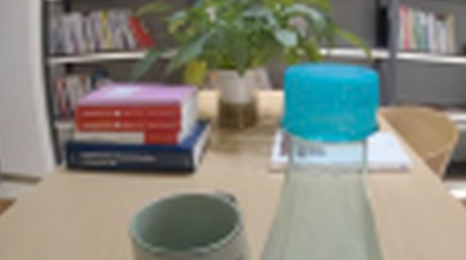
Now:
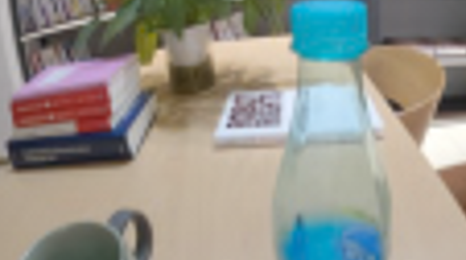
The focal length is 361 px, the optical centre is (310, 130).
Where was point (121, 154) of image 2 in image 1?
[186, 167]
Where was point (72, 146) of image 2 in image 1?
[135, 154]
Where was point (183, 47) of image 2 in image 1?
[233, 87]
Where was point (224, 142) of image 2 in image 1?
[278, 165]
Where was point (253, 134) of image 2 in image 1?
hidden
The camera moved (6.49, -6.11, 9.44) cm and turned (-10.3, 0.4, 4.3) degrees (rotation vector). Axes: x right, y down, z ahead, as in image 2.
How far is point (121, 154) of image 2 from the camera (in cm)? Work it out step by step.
In image 1: (186, 167)
Lens distortion: too large to triangulate
Depth ≈ 47.1 cm
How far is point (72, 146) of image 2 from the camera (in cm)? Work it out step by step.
In image 1: (135, 154)
Lens distortion: too large to triangulate
Depth ≈ 45.4 cm
